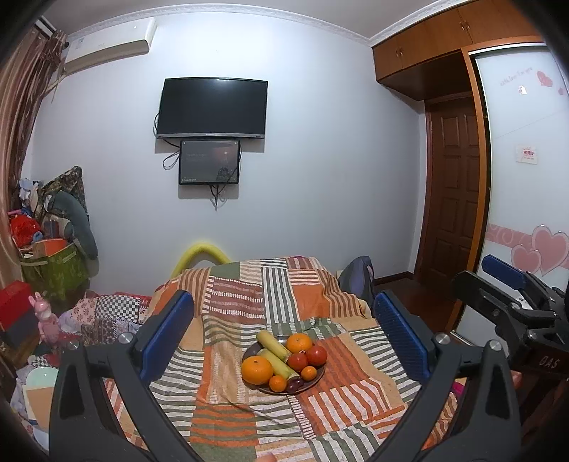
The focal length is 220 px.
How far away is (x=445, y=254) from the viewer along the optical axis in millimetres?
1731

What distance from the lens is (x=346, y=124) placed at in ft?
5.224

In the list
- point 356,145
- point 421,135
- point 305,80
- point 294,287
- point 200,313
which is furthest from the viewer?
point 421,135

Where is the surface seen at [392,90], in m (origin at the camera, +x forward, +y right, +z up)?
(1.667, 1.076, 1.389)

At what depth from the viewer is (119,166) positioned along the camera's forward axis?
112.3 cm

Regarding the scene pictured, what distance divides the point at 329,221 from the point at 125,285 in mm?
1681

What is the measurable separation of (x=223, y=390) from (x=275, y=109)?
1583 millimetres

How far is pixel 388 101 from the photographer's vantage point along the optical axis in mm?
1674

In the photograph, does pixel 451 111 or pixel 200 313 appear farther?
pixel 451 111

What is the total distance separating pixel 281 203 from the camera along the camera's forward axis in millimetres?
1559

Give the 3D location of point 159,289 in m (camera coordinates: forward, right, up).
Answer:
(0.770, -0.517, -0.246)

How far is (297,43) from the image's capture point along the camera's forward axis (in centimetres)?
130.6

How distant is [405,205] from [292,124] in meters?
1.382

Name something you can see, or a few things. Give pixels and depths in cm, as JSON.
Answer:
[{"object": "yellow foam arch", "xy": [199, 250], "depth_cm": 139.7}, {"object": "smaller screen", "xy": [208, 162], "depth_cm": 126.7}, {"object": "television", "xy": [212, 108], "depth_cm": 120.3}, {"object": "dark plate", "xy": [310, 383], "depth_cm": 36.9}, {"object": "wooden door", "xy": [453, 185], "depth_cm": 160.4}, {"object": "striped patchwork blanket", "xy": [248, 295], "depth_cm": 69.9}]

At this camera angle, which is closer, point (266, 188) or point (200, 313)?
point (200, 313)

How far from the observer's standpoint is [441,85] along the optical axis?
128.1 cm

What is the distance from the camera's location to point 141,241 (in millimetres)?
1280

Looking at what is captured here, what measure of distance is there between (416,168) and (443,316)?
149.8 cm
